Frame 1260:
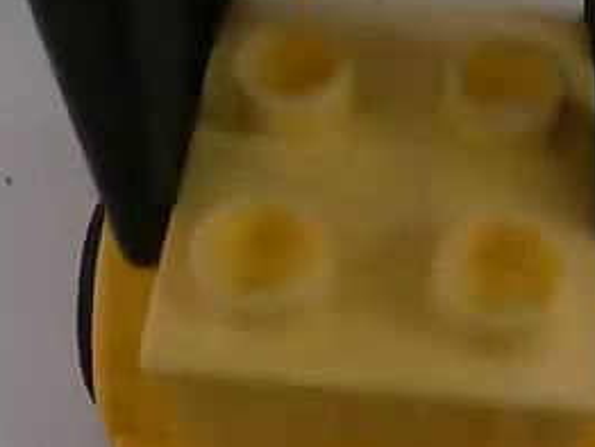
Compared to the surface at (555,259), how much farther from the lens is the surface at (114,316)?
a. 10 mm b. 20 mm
b
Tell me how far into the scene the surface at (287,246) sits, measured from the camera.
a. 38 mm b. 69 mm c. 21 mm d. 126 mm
b
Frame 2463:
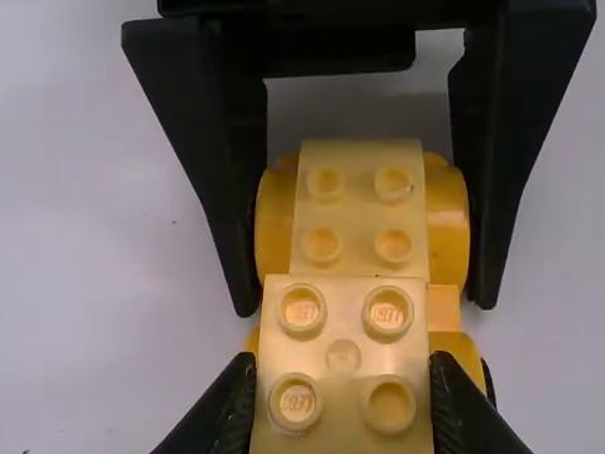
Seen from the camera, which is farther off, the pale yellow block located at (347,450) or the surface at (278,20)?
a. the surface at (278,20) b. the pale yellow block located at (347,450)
a
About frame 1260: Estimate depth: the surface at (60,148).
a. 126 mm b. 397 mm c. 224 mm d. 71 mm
a
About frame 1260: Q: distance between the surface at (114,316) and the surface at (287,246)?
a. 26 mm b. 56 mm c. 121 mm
a
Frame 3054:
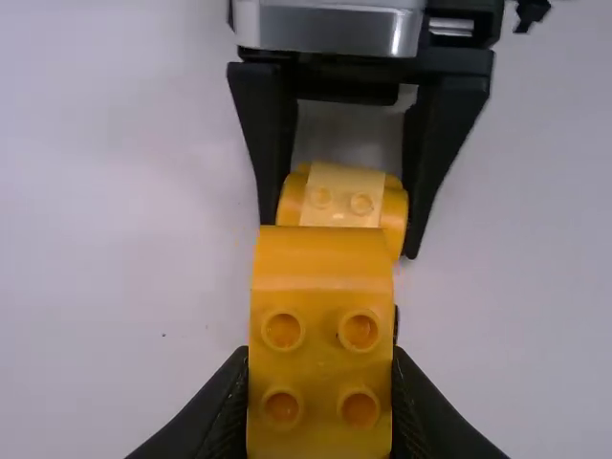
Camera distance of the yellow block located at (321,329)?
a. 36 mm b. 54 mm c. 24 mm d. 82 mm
d
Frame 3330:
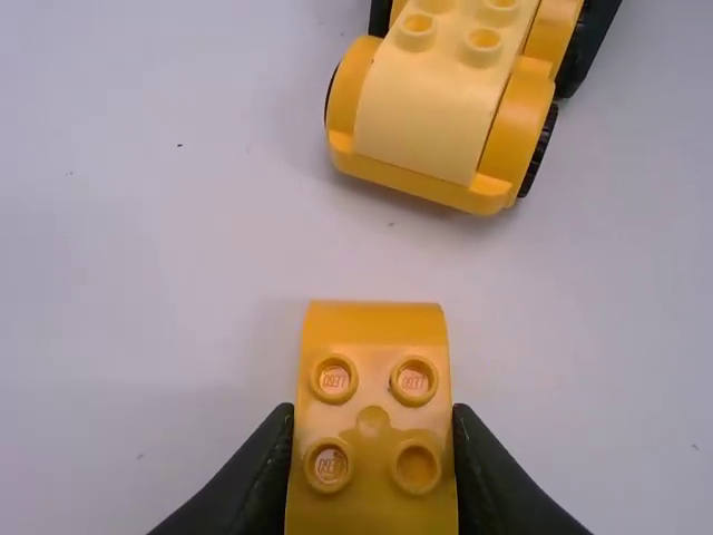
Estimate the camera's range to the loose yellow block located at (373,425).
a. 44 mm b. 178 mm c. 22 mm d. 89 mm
d
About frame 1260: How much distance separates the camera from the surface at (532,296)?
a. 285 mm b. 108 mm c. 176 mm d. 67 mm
d
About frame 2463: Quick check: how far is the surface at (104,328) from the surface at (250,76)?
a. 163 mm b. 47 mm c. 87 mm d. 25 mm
c
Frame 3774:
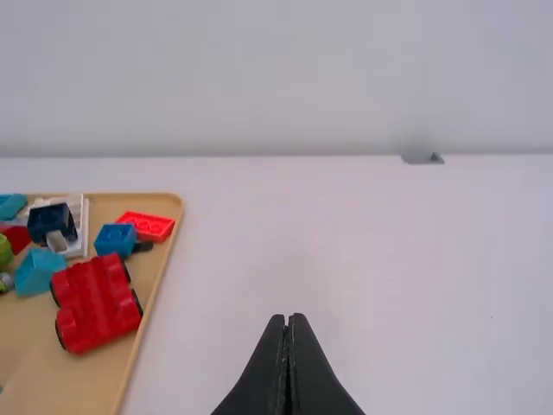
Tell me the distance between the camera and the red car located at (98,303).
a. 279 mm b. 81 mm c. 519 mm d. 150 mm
a
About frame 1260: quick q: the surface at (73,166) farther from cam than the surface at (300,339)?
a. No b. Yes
b
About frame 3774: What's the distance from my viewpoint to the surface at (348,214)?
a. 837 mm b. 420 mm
b
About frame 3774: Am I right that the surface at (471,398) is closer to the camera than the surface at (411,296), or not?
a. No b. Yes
b
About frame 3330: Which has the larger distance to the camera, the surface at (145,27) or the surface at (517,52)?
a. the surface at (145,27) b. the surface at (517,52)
a
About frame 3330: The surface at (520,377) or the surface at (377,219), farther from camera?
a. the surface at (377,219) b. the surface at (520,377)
a
